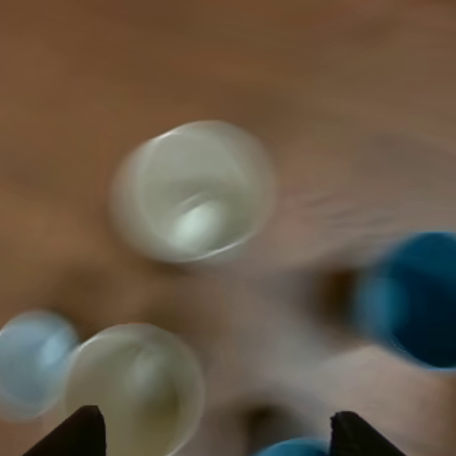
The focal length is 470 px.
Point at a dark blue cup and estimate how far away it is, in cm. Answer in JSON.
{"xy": [430, 306], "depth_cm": 32.8}
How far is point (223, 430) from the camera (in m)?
0.455
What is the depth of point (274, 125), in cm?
49.4
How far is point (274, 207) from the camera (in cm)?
48.2
